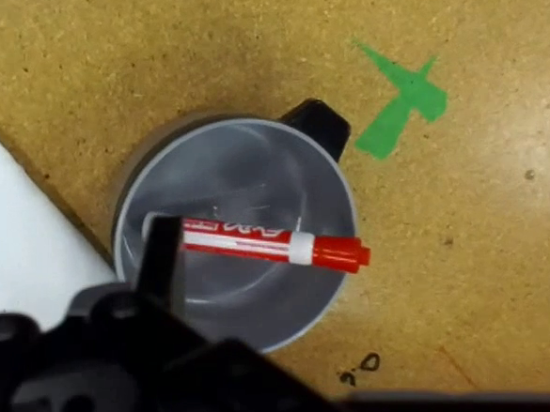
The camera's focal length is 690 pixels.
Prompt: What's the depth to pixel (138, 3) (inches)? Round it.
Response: It's roughly 14 inches from the lens.

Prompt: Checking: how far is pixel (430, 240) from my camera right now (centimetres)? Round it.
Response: Approximately 45 centimetres.

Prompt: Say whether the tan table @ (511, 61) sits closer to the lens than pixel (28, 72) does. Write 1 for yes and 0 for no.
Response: 0

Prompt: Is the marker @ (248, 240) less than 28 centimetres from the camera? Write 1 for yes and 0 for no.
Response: 0

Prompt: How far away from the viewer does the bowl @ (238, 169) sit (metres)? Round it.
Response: Looks like 0.39 metres.

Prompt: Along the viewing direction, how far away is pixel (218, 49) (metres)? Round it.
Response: The depth is 0.37 metres.

